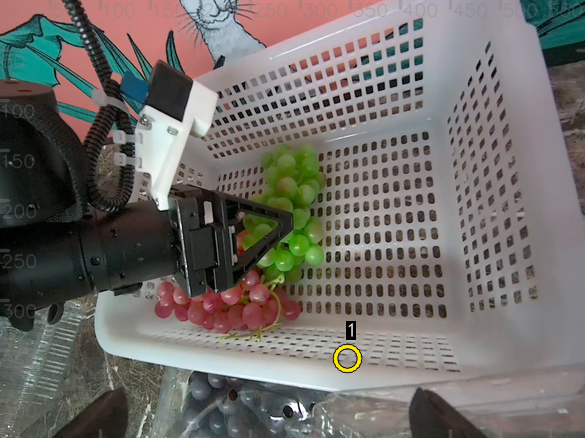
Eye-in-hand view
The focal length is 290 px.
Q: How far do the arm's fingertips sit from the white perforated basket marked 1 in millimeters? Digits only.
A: 106
